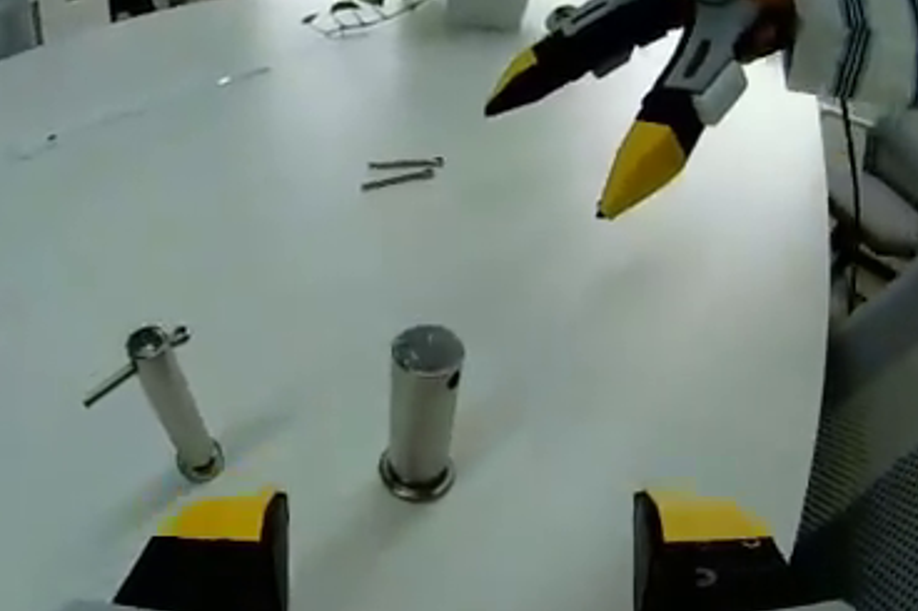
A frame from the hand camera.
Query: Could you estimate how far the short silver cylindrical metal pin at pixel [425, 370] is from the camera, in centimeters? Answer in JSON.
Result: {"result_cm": 13.3}
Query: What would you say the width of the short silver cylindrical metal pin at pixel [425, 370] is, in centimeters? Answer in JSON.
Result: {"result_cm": 1.8}
